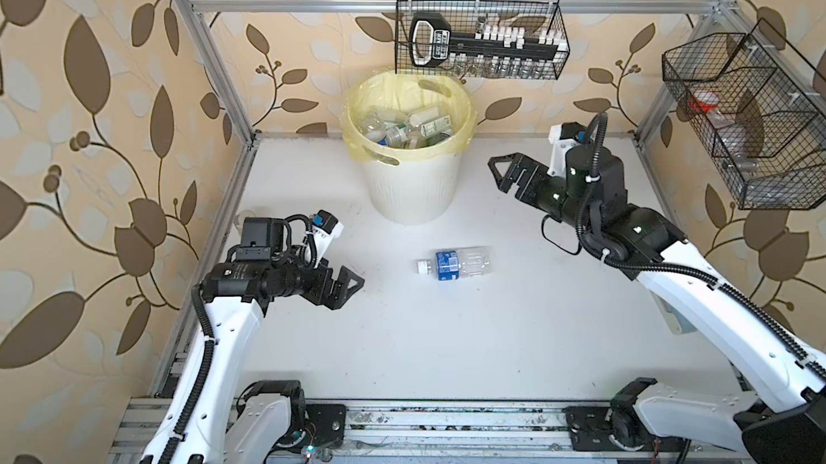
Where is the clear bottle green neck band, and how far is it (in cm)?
(441, 126), 95.7 cm
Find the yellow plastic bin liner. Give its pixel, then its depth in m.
(406, 90), 0.994 m
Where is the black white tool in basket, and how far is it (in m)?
(433, 42), 0.848 m
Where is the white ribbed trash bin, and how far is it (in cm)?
(413, 191), 91.9 cm
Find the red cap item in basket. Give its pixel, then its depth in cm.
(706, 101), 81.7 cm
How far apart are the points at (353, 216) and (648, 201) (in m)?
0.77
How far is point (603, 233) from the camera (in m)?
0.52
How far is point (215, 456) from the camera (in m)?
0.41
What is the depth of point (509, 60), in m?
0.87
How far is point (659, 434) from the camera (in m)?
0.62
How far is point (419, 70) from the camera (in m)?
0.90
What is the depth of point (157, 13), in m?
0.86
